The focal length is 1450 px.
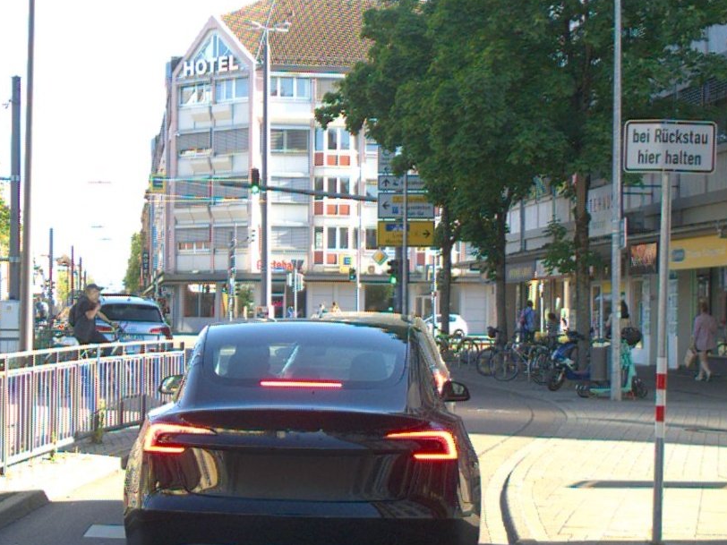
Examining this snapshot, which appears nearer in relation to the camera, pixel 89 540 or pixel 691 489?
pixel 89 540

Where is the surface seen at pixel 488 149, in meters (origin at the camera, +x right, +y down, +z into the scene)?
(2.40, -2.27, 28.63)

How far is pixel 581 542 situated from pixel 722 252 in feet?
72.5

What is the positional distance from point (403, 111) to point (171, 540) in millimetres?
28076

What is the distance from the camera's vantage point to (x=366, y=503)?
683 centimetres

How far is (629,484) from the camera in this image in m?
13.0

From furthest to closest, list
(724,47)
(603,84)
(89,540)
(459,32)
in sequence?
(724,47) > (459,32) > (603,84) > (89,540)

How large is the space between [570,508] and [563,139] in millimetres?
17607

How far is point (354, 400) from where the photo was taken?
6.89 meters

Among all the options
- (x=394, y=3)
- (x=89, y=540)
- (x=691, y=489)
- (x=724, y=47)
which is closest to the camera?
(x=89, y=540)

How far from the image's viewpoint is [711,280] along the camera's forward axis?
37.5 metres

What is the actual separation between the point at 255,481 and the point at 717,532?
4561 millimetres

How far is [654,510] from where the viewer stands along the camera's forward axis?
37.0 ft

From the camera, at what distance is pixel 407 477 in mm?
6911

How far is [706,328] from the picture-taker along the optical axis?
1296 inches

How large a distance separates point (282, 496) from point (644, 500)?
5831 millimetres

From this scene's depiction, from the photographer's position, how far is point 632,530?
10.3 metres

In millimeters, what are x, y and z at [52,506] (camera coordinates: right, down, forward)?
(-2347, 1687, 10735)

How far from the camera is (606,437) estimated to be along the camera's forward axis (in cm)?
1781

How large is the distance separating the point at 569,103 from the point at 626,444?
56.5 feet

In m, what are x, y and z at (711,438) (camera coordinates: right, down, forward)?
(4.19, 1.92, 18.04)

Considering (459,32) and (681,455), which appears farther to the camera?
(459,32)

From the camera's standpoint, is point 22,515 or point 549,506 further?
point 549,506
